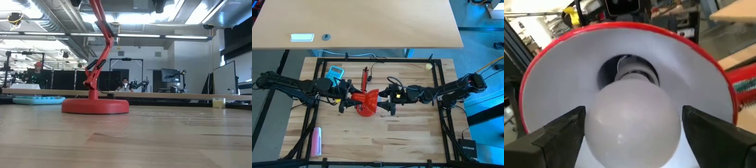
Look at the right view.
Question: How would the gripper need to translate, in its own coordinates, for its tips to touch the red lamp shade @ x=559, y=71? A rough figure will do.
Answer: About 50 millimetres left, 28 millimetres up and 6 millimetres forward.

Question: Sideways distance, fingertips to the lightbulb @ x=632, y=128? A rough figure will do.
Answer: Looks like 4 millimetres left.

